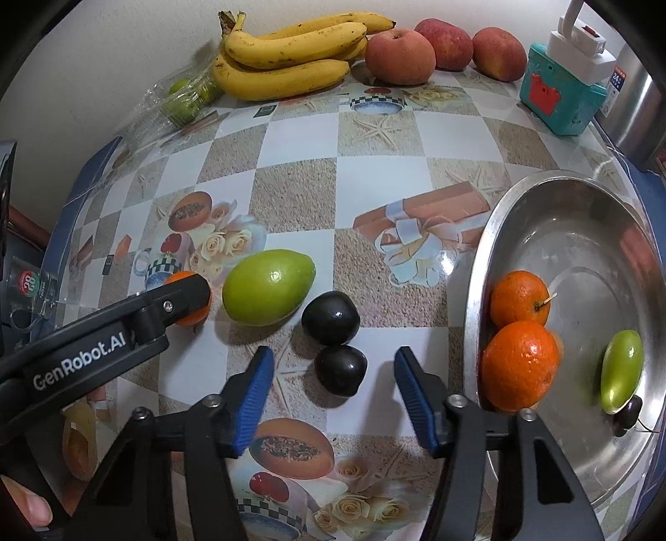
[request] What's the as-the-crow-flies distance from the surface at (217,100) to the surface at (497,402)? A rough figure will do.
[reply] ~421mm
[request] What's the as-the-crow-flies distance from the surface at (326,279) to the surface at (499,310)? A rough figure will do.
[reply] ~99mm
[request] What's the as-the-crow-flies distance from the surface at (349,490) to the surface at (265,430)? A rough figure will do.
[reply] ~62mm
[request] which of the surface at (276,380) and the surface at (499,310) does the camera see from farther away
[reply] the surface at (276,380)
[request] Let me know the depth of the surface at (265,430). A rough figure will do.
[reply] ~133mm
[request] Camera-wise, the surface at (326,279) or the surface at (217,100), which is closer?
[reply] the surface at (326,279)
